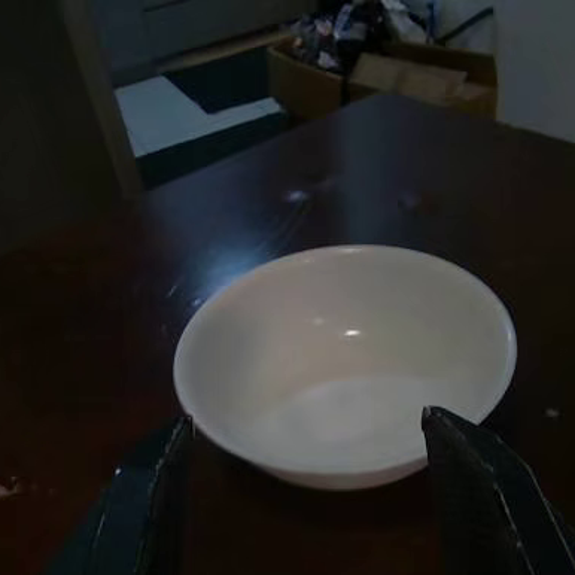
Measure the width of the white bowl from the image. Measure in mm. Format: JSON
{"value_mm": 146}
